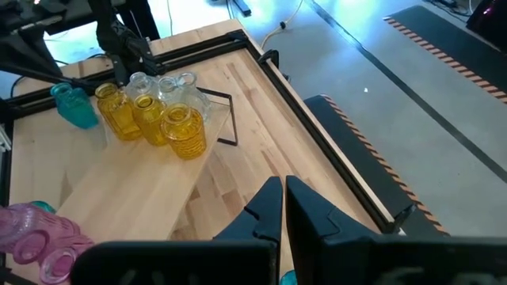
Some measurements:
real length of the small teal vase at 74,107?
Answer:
about 125 mm
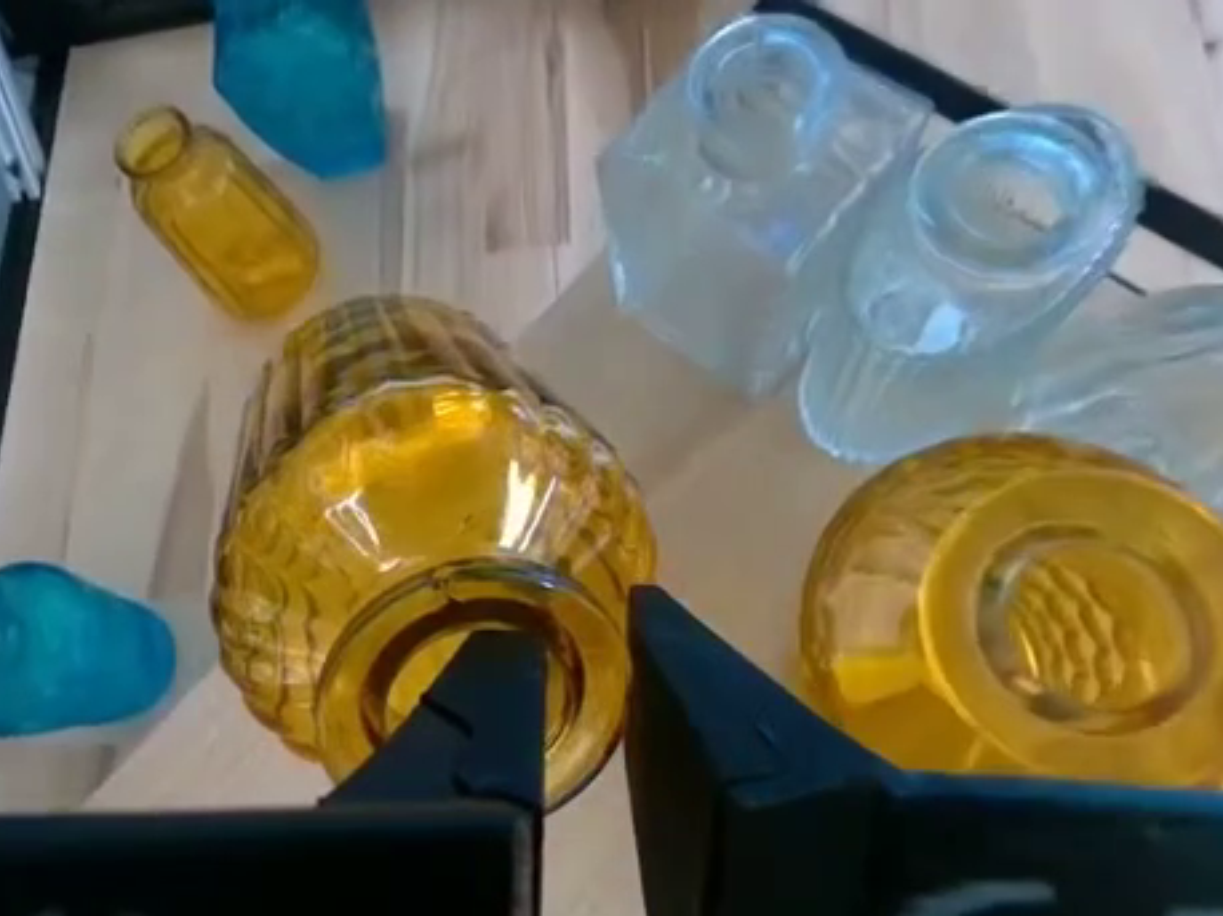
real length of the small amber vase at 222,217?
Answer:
about 114 mm
